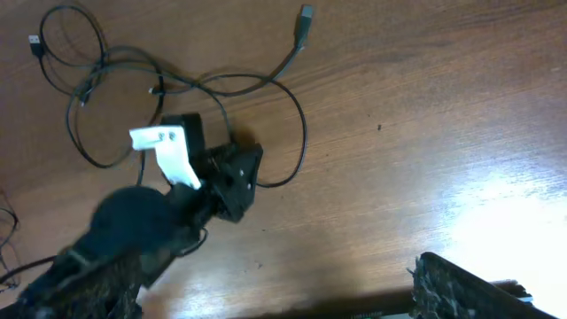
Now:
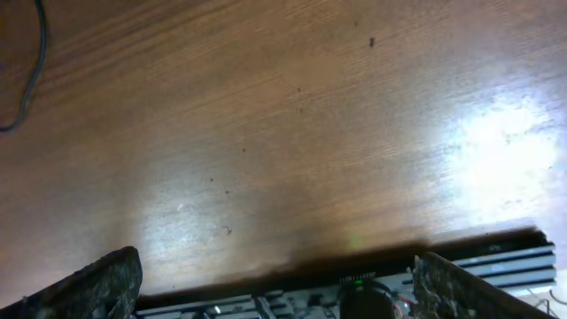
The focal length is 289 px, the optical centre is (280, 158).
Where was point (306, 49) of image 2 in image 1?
[334, 128]
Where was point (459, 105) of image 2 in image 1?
[442, 174]
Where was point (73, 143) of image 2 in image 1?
[151, 182]
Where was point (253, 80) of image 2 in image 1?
[295, 146]
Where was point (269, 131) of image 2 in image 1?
[303, 184]
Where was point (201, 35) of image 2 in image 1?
[263, 114]
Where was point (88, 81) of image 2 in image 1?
hidden
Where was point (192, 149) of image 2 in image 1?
hidden
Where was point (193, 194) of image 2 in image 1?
[236, 230]
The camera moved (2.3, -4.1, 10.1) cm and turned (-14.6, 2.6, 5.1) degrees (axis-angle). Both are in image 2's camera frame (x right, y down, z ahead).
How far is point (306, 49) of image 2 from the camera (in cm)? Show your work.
In image 1: (334, 128)
Lens distortion: small
Without the rotation = (334, 128) rotated by (14.6, -2.6, -5.1) degrees = (317, 46)
Parallax in x = 317 - 306 = 11 px
Pixels from centre = 317 - 280 = 37 px
Depth = (focal length * move right - pixels from centre * move ahead) / parallax = (289 * 2.3 - 37 * 10.1) / 11 = (664.7 - 373.7) / 11 = 291 / 11 = 26.5 cm
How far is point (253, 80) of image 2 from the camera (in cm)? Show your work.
In image 1: (295, 146)
Lens distortion: small
Without the rotation = (295, 146) rotated by (14.6, -2.6, -5.1) degrees = (278, 69)
Parallax in x = 278 - 253 = 25 px
Pixels from centre = 278 - 280 = -2 px
Depth = (focal length * move right - pixels from centre * move ahead) / parallax = (289 * 2.3 - (-2) * 10.1) / 25 = (664.7 - (-20.2)) / 25 = 684.9 / 25 = 27.4 cm
